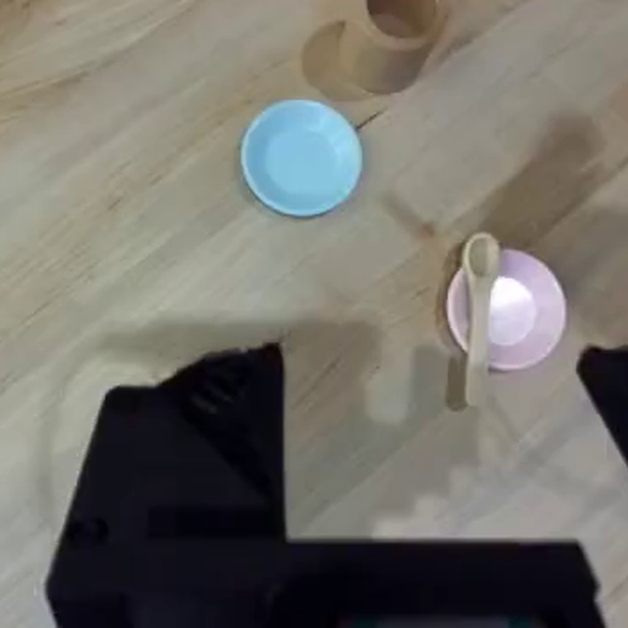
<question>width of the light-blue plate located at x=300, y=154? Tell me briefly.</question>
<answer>I'd put it at 3.1 inches.</answer>
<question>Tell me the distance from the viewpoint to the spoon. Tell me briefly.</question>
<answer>Approximately 16.7 inches.</answer>
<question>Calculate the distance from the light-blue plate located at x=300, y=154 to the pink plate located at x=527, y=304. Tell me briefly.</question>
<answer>7.1 inches or so.</answer>
